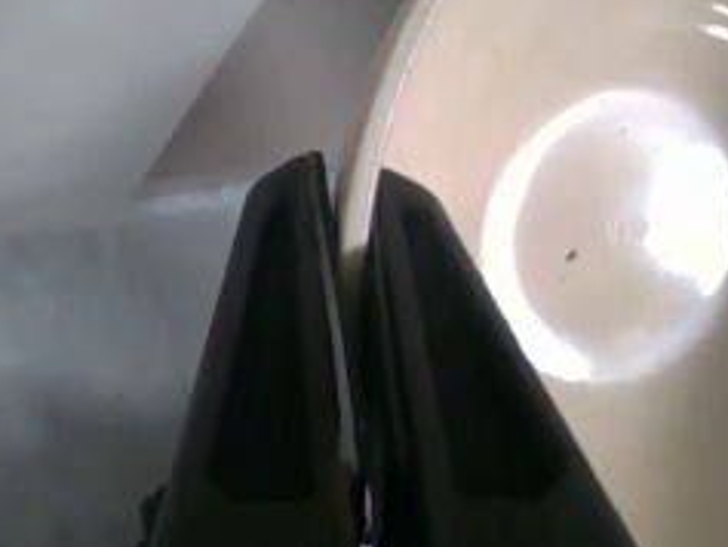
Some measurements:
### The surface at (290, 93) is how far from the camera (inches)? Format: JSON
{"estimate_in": 29.9}

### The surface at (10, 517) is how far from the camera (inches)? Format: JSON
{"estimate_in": 28.5}

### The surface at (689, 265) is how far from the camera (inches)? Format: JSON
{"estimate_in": 7.3}

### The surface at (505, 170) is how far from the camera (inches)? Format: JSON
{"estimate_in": 6.6}

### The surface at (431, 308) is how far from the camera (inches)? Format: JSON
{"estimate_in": 3.7}

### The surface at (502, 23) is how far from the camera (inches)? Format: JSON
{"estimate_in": 5.7}

